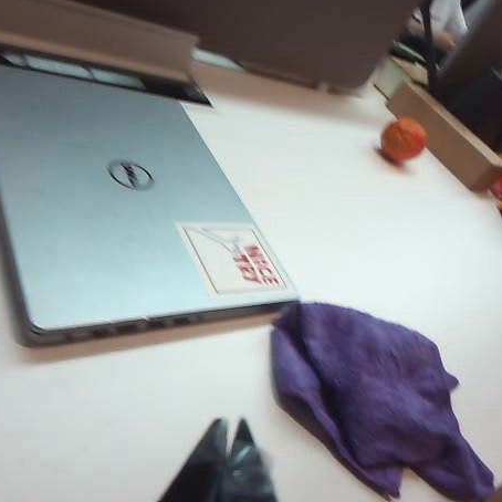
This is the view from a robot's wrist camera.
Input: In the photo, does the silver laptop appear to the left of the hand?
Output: yes
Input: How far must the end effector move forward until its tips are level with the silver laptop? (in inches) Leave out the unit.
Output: 11.7
